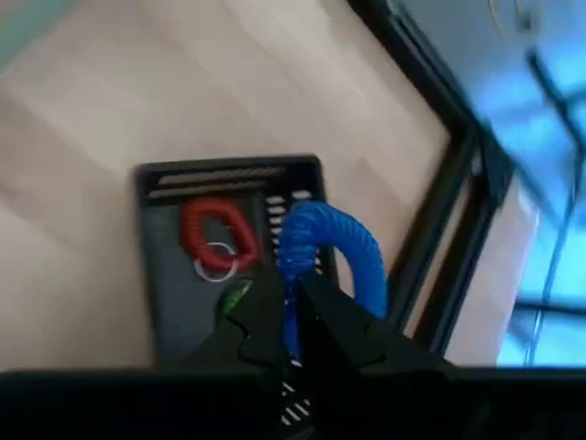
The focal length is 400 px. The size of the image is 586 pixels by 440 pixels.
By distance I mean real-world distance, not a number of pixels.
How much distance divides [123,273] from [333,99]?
0.686 feet

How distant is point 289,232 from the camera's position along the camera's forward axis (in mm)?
112

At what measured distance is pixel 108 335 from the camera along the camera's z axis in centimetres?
21.2

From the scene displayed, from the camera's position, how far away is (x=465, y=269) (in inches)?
15.13

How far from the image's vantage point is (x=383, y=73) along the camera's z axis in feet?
1.179

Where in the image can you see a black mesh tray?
(165,275)

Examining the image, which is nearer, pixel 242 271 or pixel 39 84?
pixel 39 84

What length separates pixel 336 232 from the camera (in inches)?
4.55

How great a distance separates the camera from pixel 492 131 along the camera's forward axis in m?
0.416

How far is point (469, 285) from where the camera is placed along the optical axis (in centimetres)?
38.3

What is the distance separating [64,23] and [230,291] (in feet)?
0.605

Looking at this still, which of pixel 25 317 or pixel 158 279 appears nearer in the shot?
pixel 25 317

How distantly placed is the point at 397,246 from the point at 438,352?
97 mm

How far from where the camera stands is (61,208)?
202 mm

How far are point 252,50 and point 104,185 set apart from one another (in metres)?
0.143

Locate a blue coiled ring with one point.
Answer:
[341, 240]

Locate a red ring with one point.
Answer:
(214, 236)

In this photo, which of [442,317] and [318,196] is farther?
[442,317]

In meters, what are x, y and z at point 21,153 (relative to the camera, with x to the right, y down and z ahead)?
(-0.142, -0.035, 0.193)

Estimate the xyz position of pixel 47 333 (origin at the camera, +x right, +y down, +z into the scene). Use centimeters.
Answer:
(-12.8, 5.9, 19.4)
